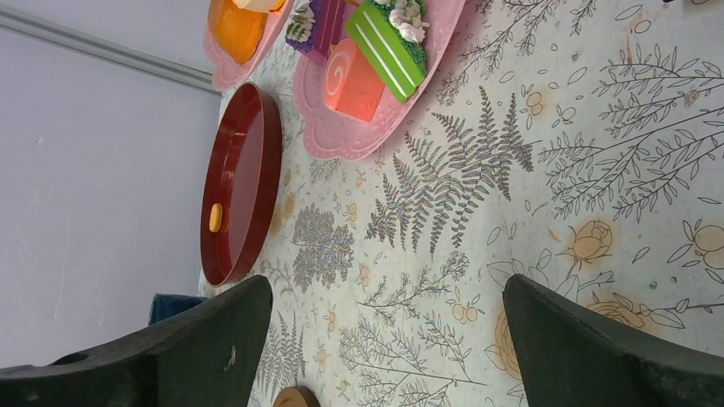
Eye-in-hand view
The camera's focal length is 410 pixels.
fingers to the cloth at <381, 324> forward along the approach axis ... 0.060 metres.
